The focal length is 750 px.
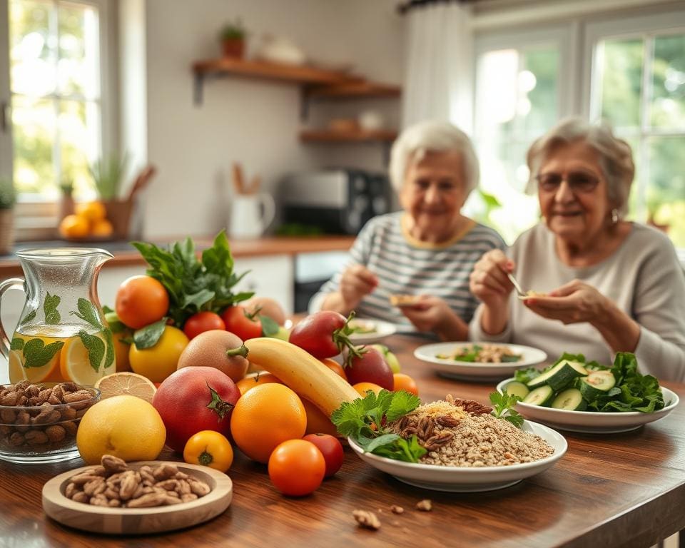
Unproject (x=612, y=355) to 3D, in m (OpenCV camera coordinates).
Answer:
(0.60, 0.18, 1.66)

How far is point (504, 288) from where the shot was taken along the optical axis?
1.79 metres

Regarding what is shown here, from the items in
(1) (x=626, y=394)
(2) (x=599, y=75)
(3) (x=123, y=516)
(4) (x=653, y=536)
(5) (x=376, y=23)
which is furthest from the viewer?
(5) (x=376, y=23)

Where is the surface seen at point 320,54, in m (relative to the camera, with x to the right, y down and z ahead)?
(-0.13, -1.28, 4.38)

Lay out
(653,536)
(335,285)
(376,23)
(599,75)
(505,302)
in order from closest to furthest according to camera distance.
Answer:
1. (653,536)
2. (505,302)
3. (335,285)
4. (599,75)
5. (376,23)

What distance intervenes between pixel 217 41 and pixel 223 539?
3.51m

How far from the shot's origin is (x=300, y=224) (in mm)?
4258

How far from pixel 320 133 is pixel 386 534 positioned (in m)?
3.68

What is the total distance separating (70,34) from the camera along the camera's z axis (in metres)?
3.57

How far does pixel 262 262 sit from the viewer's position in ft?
11.3

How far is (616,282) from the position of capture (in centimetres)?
184

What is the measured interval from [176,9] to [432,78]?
134 cm

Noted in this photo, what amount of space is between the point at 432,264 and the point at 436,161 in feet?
1.05

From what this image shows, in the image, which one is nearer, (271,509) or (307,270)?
(271,509)

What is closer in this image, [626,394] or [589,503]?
[589,503]

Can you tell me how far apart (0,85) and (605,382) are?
119 inches

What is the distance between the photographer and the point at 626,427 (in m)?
1.18

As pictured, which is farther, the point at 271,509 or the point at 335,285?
the point at 335,285

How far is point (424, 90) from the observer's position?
13.1ft

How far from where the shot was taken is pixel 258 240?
389 cm

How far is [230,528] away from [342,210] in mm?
3255

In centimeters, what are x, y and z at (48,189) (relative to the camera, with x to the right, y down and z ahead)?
(-139, -40, 356)

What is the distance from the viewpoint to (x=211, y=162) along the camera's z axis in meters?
3.99
